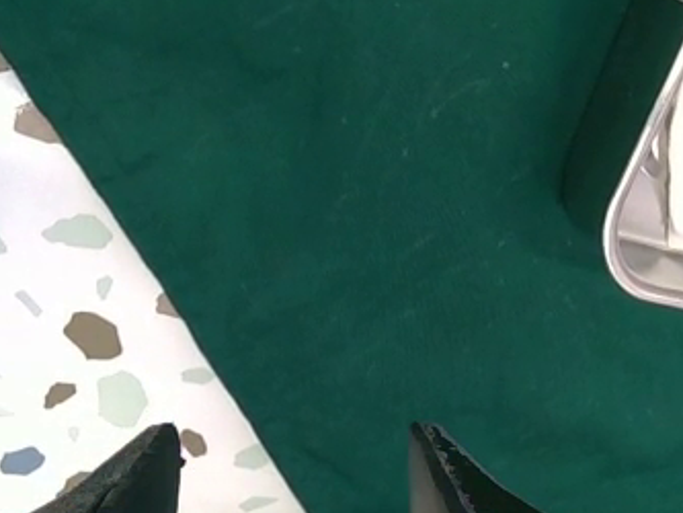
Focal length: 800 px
**Question:** depth from camera for the point at (x=218, y=308)
**Answer:** 27.3 centimeters.

**Question:** Give me the range from the camera to the point at (x=128, y=48).
**Answer:** 23.3 centimeters.

**Question:** Distance, the point at (x=101, y=452) to the point at (x=218, y=308)?
**Answer:** 7.2 centimeters.

**Question:** Depth reading at the point at (x=101, y=452)?
**Answer:** 28.8 centimeters.

**Question:** Please determine how far apart the point at (x=138, y=109) and the point at (x=554, y=228) are.
**Answer:** 15.1 centimeters.

**Question:** Which is nearer in depth, the point at (x=138, y=109) or the point at (x=273, y=335)?
**Answer:** The point at (x=138, y=109).

